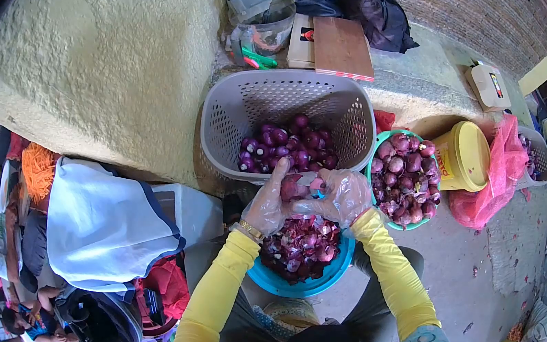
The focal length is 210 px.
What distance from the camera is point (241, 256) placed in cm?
34.5

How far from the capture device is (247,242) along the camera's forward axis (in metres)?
0.35

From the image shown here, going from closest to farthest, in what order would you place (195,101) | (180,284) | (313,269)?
(180,284) → (195,101) → (313,269)

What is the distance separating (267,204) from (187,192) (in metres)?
0.29

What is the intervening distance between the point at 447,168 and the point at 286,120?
0.69m

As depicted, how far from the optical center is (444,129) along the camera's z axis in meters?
0.71

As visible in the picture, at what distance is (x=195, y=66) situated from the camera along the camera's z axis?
1.708ft

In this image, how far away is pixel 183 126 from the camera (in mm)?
508

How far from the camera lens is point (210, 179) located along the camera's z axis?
736mm

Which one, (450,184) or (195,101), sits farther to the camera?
(450,184)

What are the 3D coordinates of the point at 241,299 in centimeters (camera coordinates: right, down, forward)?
(-6.9, 26.8, 38.3)

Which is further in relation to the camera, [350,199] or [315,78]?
[315,78]

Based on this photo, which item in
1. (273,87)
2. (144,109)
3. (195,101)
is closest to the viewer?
(144,109)

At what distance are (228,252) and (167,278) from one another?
242 mm

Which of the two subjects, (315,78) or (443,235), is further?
(443,235)

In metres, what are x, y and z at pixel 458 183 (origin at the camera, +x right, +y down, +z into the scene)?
(0.736, 0.041, 0.611)

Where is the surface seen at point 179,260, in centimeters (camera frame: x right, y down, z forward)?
(-22.5, 20.7, 43.6)

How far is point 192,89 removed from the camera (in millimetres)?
528

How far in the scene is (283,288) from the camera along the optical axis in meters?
0.66

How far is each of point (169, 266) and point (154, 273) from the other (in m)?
0.06

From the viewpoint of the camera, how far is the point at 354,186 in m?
0.35

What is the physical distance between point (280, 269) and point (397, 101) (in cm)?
74.5

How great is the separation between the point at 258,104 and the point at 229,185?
1.274ft
